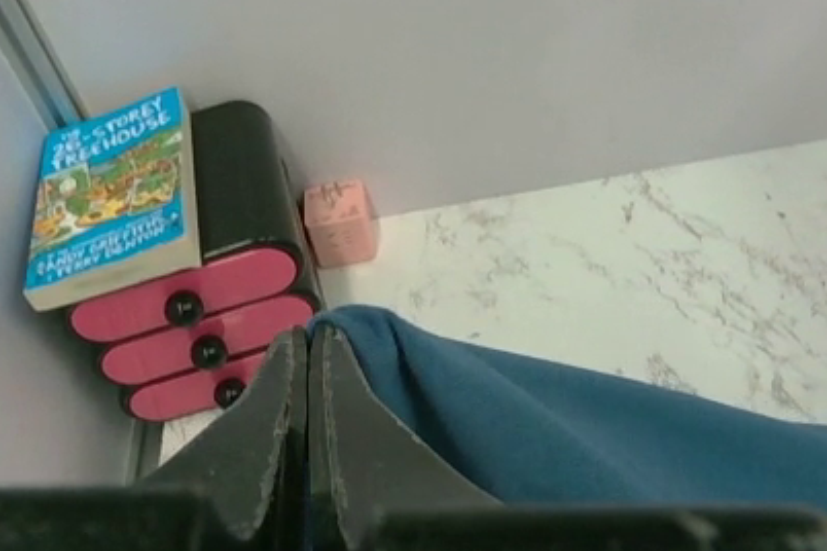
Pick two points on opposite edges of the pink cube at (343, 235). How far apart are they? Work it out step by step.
Physical size: about 8.2 cm
Endpoints: (332, 184), (350, 264)
Apparent size = sqrt((350 - 332)^2 + (264 - 184)^2) = 82 px
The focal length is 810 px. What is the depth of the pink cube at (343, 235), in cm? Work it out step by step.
Distance from the camera = focal length * physical size / apparent size = 810 * 8.2 / 82 = 81.0 cm
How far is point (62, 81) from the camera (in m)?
0.72
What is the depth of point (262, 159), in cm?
68.9
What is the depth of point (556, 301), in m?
0.73
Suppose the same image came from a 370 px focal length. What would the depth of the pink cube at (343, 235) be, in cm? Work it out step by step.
Distance from the camera = focal length * physical size / apparent size = 370 * 8.2 / 82 = 37.0 cm
